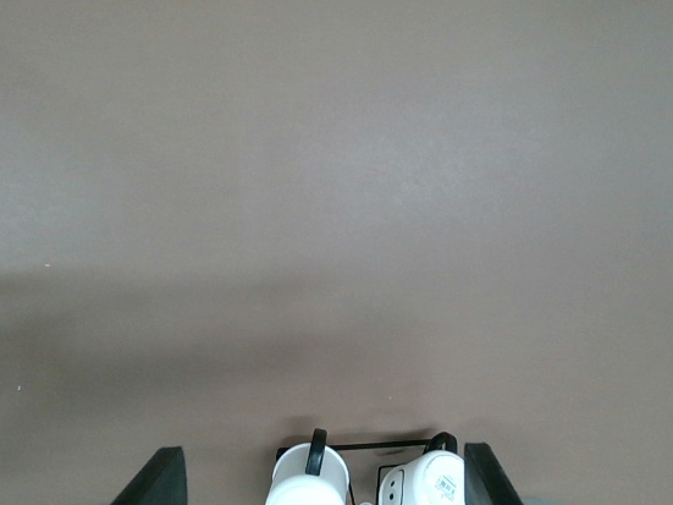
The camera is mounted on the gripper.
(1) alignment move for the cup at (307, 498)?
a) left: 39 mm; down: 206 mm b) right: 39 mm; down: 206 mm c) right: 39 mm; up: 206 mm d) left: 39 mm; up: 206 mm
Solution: a
